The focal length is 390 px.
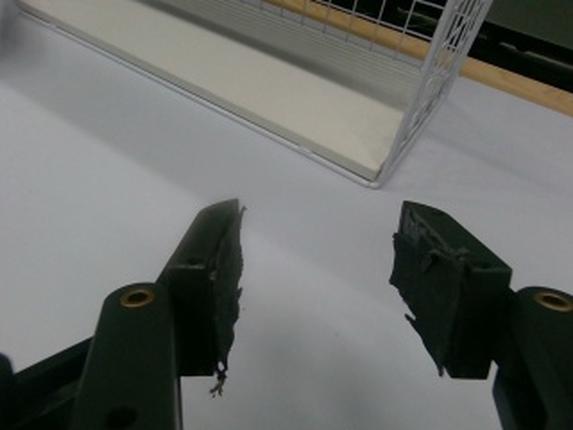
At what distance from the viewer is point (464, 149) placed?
31.3cm

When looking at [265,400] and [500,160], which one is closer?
[265,400]

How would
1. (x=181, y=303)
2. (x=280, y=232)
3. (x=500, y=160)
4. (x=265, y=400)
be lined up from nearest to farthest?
(x=181, y=303), (x=265, y=400), (x=280, y=232), (x=500, y=160)

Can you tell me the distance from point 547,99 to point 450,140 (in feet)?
0.545

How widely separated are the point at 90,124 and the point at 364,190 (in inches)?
8.16

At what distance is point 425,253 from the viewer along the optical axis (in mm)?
88

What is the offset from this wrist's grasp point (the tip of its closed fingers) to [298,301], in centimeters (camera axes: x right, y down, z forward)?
(-0.1, 4.1, 9.9)

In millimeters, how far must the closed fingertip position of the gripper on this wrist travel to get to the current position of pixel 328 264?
120

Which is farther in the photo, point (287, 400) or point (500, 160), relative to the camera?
point (500, 160)

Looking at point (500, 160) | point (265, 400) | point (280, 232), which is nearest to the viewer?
point (265, 400)

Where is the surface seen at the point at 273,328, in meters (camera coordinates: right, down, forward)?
(-0.007, 0.059, 0.200)

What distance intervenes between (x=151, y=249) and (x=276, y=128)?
130 millimetres

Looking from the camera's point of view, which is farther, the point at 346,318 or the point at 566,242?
the point at 566,242

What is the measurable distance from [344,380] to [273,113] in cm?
19.6

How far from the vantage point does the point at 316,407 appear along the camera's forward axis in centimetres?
17.8

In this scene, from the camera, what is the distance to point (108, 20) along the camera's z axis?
0.368m

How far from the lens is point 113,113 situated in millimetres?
298

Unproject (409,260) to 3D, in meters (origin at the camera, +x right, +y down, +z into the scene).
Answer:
(0.030, 0.011, 0.097)

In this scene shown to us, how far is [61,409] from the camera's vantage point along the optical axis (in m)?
0.061

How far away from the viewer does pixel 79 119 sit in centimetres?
29.0

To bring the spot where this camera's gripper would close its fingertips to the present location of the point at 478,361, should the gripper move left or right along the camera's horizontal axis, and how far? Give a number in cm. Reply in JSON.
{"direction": "right", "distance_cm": 3.2}

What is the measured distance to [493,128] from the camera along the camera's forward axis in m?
0.335

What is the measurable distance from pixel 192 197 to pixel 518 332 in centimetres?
21.3

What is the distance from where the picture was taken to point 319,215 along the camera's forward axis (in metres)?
0.252

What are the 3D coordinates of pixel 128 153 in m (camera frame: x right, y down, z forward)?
(-0.112, -0.043, 0.272)

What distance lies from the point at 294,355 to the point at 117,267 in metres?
0.107

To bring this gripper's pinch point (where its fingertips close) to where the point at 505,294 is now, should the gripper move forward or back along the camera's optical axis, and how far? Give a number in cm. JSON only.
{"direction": "back", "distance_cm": 3.9}
